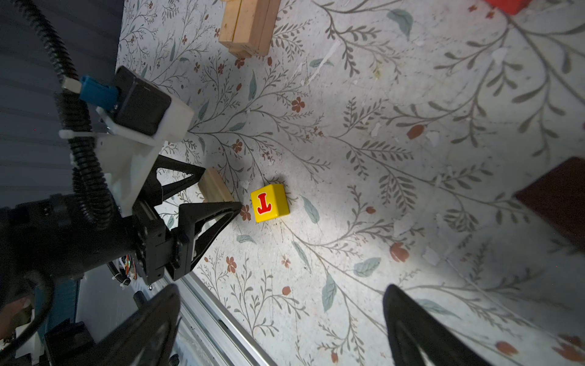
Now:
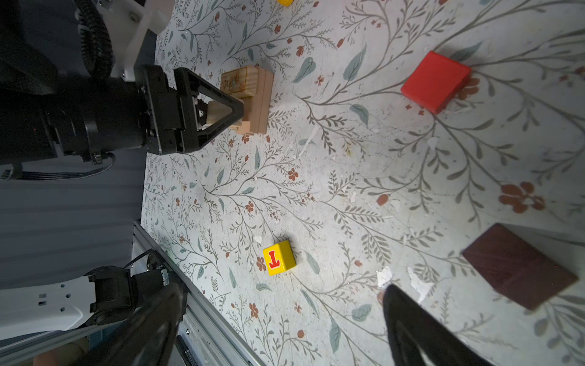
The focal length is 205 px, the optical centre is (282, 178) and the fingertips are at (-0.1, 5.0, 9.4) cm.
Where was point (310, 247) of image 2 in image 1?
[310, 192]
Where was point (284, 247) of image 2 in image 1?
[278, 189]
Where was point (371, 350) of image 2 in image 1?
[373, 309]
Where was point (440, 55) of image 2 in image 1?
out of view
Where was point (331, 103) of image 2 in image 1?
[362, 9]
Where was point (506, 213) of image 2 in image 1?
out of view
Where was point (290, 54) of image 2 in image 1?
out of view
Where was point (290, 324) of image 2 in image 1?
[274, 280]
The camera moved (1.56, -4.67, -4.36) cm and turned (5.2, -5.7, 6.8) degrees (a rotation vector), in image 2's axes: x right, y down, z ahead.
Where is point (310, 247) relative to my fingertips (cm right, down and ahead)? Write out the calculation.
In image 1: (310, 192)
Lens distortion: small, but non-square pixels can throw off triangulation
Depth by eye ≈ 22.6 cm
Right of the camera ≈ 3.0 cm
Down from the camera ≈ 7.1 cm
Offset = (right, down, depth) - fingertips = (3.0, 7.1, 22.6) - (-0.1, 5.0, 9.4) = (3.1, 2.1, 13.2) cm
Between the fingers? no
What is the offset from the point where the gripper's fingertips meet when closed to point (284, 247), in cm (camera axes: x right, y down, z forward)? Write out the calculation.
In image 1: (278, 189)
Lens distortion: small, but non-square pixels can throw off triangulation
Depth by eye ≈ 23.4 cm
Right of the camera ≈ 0.2 cm
Down from the camera ≈ 7.4 cm
Offset = (right, down, depth) - fingertips = (0.2, 7.4, 23.4) - (-0.1, 5.0, 9.4) = (0.3, 2.4, 14.0) cm
Between the fingers? no
